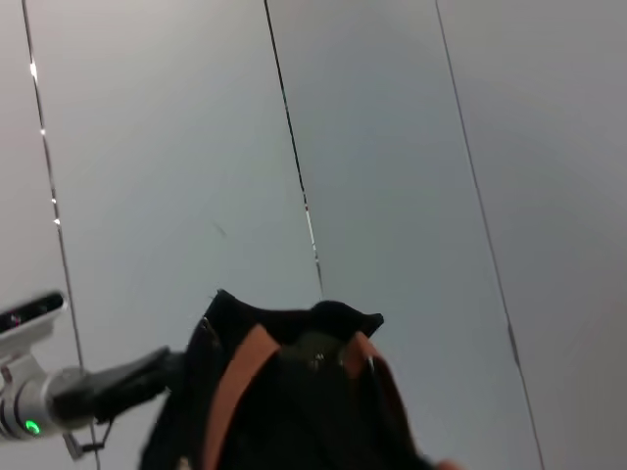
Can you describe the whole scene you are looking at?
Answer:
Most of my view is a pale grey wall made of tall panels, with thin slanted seams between them. A blurry black shape with orange-brown strips rises from the bottom of the view. At the lower left, part of a white and dark robot arm is visible.
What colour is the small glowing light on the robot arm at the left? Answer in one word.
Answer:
Green
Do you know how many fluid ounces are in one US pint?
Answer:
16 US fluid ounces
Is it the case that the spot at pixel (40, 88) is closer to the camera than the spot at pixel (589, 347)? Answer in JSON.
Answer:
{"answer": false}
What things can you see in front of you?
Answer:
I can see a panelled wall, a dark object with orange-brown strips, and part of a robot arm with a camera-like device.
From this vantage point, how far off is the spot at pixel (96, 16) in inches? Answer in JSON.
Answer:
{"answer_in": 36.3}
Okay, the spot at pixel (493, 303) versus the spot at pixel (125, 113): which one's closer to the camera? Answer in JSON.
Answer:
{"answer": "spot at pixel (493, 303)"}
